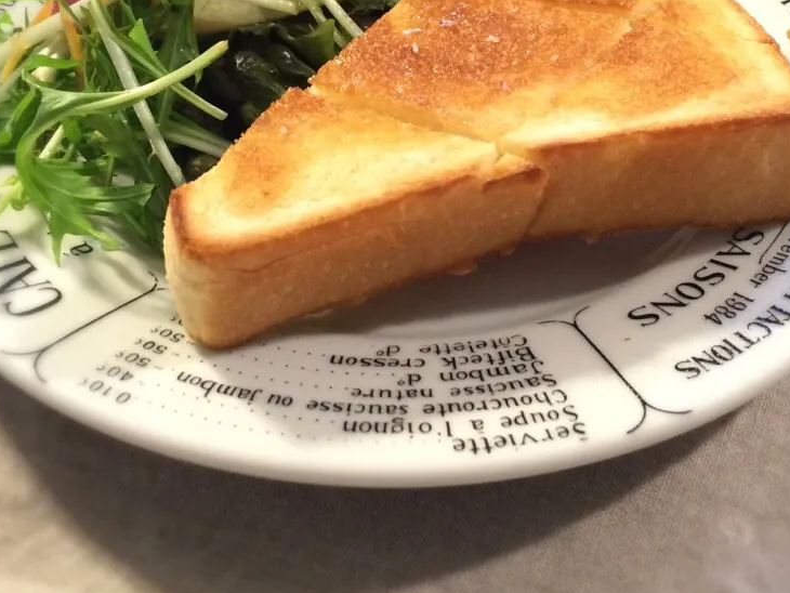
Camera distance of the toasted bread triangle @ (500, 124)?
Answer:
33.7 cm
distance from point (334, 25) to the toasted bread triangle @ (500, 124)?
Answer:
6.9 cm
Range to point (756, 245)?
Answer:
33.1 cm
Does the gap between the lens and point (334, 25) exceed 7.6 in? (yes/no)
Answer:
yes
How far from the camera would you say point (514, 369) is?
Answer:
30.6 cm
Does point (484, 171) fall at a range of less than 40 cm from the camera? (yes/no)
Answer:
yes
